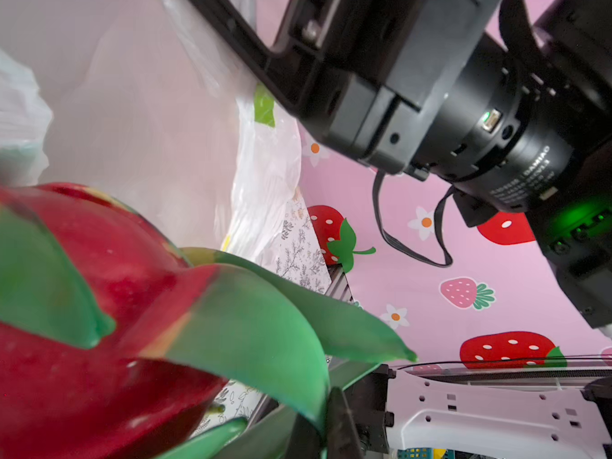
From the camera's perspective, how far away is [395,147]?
0.281 ft

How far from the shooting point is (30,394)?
0.228 ft

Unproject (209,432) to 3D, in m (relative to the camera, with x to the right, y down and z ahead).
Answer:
(-0.027, 0.055, 0.090)

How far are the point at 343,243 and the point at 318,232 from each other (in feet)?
0.197

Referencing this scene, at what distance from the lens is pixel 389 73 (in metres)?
0.077

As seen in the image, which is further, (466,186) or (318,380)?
(466,186)

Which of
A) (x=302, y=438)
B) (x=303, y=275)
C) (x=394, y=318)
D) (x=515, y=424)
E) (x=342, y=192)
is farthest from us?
(x=394, y=318)

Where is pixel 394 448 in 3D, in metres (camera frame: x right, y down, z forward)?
(0.096, 0.218, 0.318)

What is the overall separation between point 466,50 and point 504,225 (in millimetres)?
526

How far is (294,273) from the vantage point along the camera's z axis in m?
0.503

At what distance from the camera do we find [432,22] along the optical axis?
0.239 feet

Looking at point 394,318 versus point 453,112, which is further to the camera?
point 394,318

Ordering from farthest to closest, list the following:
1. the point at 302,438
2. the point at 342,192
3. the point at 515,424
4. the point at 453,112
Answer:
the point at 342,192 > the point at 515,424 > the point at 453,112 > the point at 302,438

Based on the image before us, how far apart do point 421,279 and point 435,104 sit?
57.5 centimetres

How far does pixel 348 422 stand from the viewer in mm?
77

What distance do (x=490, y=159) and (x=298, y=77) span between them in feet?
0.297

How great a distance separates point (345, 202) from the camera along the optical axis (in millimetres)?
613

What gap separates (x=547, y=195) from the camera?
144 mm

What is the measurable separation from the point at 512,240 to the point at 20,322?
61.0cm

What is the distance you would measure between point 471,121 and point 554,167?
0.182ft

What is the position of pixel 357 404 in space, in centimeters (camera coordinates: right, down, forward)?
(5.9, 18.2, 33.4)

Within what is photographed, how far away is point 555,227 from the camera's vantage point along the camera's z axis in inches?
5.66

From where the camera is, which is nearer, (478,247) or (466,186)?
(466,186)
